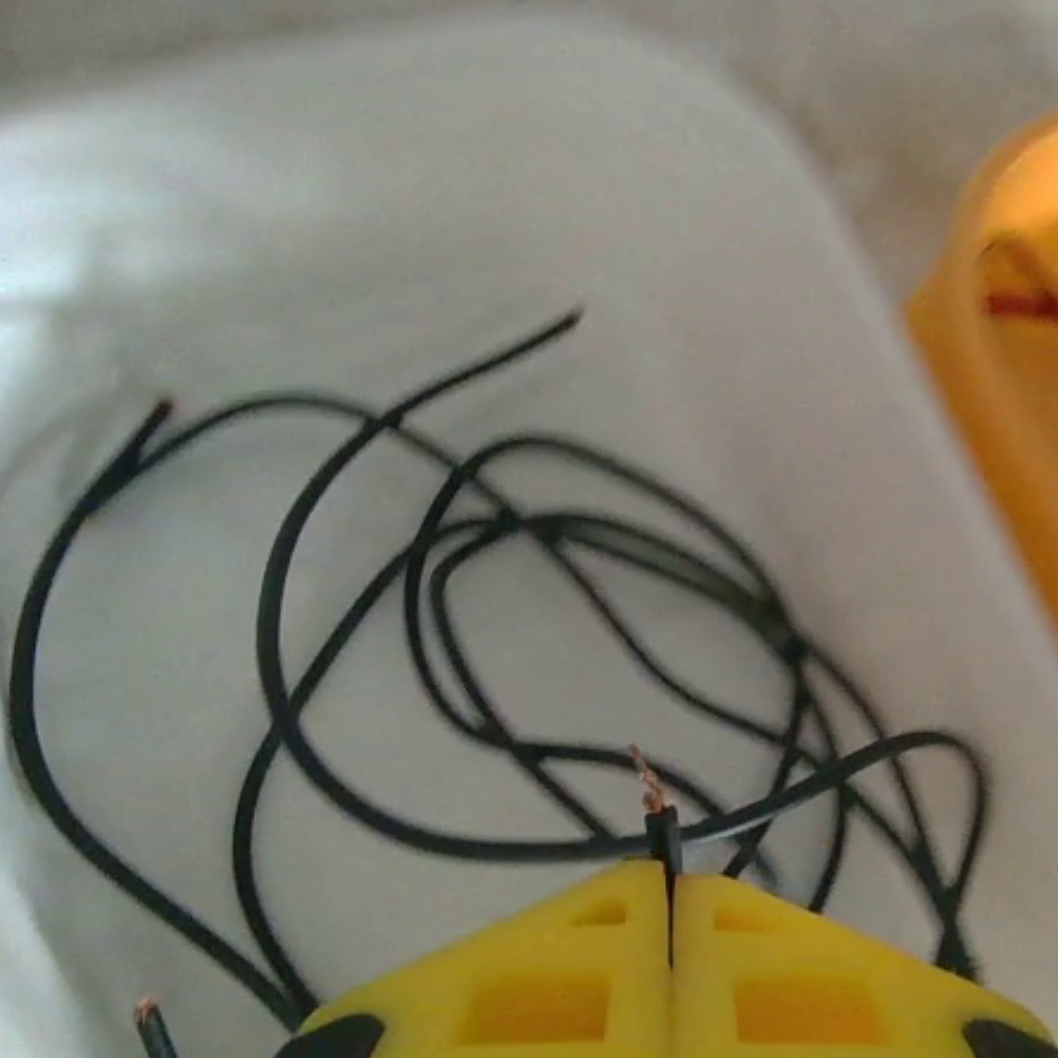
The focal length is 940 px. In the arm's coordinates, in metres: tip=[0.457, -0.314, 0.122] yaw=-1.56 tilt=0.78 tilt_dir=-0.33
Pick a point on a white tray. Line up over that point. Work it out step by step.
White tray: pixel (355, 212)
Spot straight below the gripper: (513, 878)
Error right in the picture: about -0.041 m
Error up in the picture: about 0.122 m
Picture right, in the arm's axes = (cos(yaw), sin(yaw)) = (cos(-1.56), sin(-1.56)) = (0.011, -1.000)
Picture up, in the arm's axes = (-sin(yaw), cos(yaw)) = (1.000, 0.011)
Move = error right * picture right + error up * picture up = -0.041 * (0.011, -1.000) + 0.122 * (1.000, 0.011) = (0.122, 0.042) m
Target = tip + move = (0.457, -0.314) + (0.122, 0.042) = (0.579, -0.272) m
Length of the move = sqrt(0.122^2 + 0.042^2) = 0.129 m
Lined up to begin with (within 0.02 m)? 0.129 >= 0.02, so no
